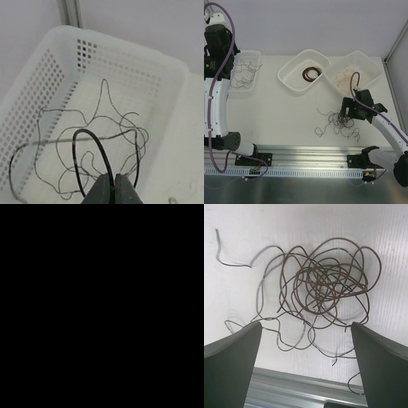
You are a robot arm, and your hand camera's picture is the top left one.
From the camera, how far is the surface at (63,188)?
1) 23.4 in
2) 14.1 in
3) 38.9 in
1
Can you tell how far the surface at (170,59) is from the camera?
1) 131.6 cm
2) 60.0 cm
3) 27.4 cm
2
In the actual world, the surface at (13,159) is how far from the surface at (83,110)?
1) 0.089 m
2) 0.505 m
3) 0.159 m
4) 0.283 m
3
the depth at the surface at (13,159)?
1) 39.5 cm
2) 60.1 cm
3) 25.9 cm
2
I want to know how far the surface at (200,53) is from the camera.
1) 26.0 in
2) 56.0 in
1
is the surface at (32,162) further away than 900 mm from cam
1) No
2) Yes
1
